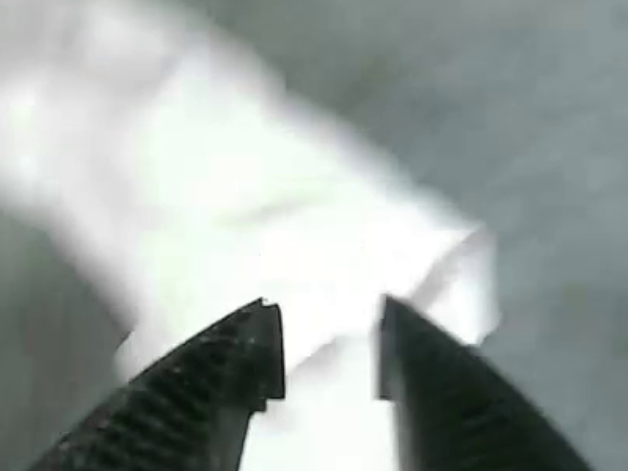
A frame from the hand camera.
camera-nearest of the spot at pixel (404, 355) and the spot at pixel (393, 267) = spot at pixel (404, 355)
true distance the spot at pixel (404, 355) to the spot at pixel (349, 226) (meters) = 0.173
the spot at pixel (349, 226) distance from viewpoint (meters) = 0.285
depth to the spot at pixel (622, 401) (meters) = 0.290
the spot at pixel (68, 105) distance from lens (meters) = 0.282
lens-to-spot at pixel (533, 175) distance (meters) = 0.283
